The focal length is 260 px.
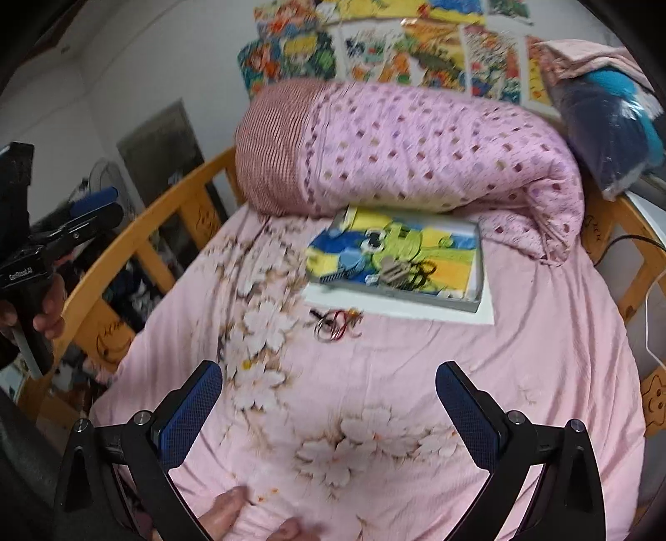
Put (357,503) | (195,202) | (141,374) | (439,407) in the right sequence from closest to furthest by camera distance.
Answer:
(357,503)
(439,407)
(141,374)
(195,202)

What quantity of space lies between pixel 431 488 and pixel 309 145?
2.385ft

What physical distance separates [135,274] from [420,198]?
2181 millimetres

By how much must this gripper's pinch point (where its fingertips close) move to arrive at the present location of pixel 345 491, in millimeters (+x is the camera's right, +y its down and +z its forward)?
(20, 233, 135)

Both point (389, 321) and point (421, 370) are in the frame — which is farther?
point (389, 321)

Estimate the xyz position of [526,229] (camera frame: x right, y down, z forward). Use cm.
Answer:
(45.8, -13.9, 45.3)

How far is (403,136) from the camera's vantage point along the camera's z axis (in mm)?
479

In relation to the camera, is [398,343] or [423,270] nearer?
[398,343]

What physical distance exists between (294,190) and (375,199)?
210 millimetres

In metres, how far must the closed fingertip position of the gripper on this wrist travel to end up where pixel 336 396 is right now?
0.273

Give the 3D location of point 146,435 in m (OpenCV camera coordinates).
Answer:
(-0.058, 0.046, 0.056)

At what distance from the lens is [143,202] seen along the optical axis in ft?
5.760

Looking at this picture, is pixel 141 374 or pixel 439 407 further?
pixel 141 374

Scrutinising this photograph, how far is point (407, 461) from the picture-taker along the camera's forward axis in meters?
0.278

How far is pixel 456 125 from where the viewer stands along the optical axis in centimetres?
43.9

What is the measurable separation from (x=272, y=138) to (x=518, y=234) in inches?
26.43

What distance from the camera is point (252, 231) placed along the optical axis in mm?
710

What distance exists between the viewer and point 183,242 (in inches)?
81.29

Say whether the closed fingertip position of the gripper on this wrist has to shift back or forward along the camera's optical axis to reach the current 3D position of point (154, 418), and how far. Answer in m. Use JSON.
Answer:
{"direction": "back", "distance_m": 0.066}

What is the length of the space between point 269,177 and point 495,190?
1.820ft

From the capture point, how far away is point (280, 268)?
1.966 ft

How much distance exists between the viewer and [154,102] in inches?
41.59

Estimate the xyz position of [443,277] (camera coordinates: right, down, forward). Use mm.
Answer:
(231, -25, 484)

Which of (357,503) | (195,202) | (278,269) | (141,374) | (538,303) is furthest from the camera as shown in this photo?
(195,202)

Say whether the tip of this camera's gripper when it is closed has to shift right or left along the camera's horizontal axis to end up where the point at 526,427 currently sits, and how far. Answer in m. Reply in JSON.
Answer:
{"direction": "right", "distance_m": 0.063}

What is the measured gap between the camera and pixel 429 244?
55.1cm

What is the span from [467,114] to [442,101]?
3.22 inches
